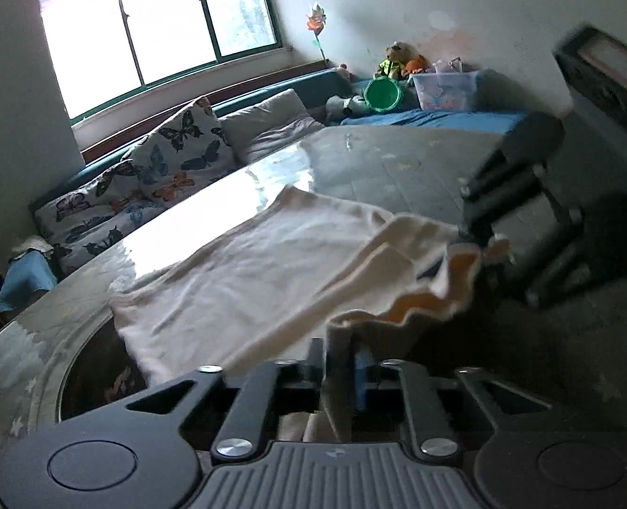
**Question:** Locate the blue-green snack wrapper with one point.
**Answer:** blue-green snack wrapper not found

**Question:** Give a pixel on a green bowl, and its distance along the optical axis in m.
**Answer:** [384, 93], 2.14 m

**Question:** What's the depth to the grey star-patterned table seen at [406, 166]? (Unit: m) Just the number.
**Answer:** 0.49

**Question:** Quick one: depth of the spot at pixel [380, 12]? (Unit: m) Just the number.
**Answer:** 2.07

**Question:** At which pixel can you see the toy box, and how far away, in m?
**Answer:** [447, 91], 1.81 m

